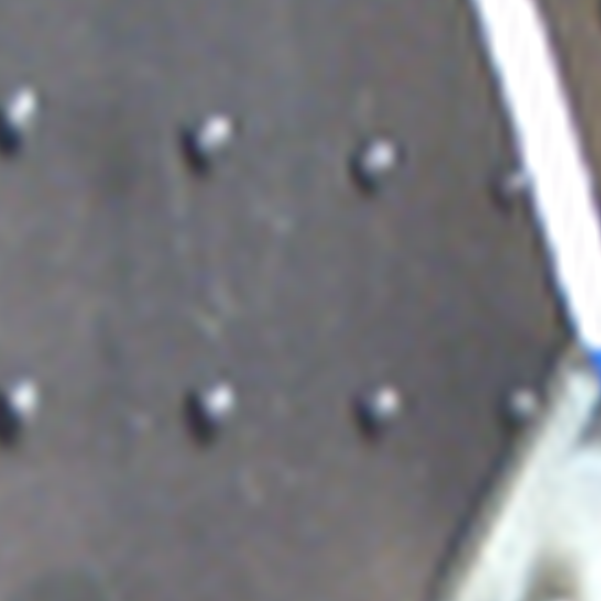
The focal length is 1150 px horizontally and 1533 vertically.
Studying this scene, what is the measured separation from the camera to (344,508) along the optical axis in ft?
0.471

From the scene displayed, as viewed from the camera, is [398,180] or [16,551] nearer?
[16,551]

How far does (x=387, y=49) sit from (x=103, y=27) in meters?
0.041

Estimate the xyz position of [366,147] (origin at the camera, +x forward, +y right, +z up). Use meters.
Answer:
(0.150, 0.009, 0.015)

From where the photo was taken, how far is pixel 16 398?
123mm

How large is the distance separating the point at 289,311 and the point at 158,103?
2.5 centimetres

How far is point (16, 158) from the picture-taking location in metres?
0.125

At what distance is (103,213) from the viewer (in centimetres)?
13.0

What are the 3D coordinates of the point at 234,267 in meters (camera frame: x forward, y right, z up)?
(0.138, -0.008, 0.003)

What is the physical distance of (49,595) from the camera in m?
0.123

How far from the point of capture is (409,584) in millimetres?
148

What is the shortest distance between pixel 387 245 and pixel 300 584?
3.5cm

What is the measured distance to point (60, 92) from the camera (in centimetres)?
12.8

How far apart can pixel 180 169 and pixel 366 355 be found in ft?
0.100

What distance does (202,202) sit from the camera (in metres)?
0.137

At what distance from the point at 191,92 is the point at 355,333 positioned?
0.031m

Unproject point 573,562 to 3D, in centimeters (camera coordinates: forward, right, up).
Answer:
(15.9, 3.9, -2.8)

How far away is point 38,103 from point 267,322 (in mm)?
34

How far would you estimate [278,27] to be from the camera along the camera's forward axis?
14.4 centimetres
